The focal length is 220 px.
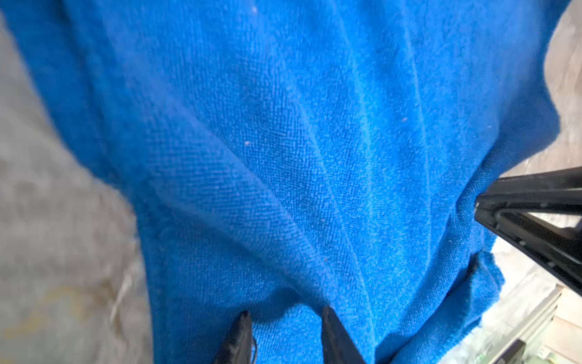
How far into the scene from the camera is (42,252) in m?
0.06

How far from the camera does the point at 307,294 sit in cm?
9.3

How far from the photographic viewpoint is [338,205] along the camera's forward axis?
98mm

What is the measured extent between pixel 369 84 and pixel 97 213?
4.03 inches

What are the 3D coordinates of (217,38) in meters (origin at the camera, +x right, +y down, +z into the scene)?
(-0.021, -0.038, 0.064)

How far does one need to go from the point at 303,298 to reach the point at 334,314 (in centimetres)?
1.6

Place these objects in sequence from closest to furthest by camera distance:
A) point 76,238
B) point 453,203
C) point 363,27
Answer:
point 76,238 < point 363,27 < point 453,203

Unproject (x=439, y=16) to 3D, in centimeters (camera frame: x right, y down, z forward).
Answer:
(6.4, -6.6, 10.1)

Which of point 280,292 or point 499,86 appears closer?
point 280,292

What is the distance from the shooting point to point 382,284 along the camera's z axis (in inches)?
4.91

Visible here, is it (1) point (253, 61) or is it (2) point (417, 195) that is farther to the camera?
(2) point (417, 195)

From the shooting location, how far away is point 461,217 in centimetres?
14.7

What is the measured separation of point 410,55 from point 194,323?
0.13 m

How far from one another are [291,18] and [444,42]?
0.08 metres

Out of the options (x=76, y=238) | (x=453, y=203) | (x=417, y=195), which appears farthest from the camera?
(x=453, y=203)

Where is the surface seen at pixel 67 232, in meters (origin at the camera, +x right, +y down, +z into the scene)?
(-0.063, 0.013, 0.061)

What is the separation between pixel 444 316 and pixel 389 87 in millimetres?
164

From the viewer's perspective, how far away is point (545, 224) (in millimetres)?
144

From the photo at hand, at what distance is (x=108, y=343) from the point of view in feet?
0.23

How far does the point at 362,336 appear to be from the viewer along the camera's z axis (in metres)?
0.12

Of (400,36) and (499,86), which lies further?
(499,86)

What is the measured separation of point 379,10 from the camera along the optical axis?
0.08m

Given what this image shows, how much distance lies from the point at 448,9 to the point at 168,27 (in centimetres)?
11.4
